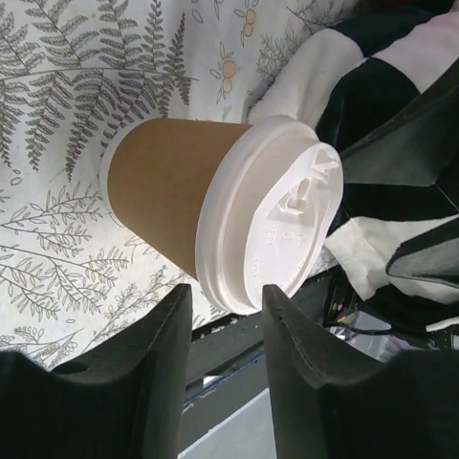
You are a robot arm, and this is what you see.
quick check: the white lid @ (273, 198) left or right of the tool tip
Right.
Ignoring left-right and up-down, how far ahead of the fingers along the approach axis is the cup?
About 2.7 cm.
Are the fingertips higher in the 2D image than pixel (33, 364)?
Yes.
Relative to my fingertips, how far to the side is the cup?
0.2 cm left.
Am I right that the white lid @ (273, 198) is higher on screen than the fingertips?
Yes.
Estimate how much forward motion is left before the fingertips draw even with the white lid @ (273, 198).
About 3.0 cm.
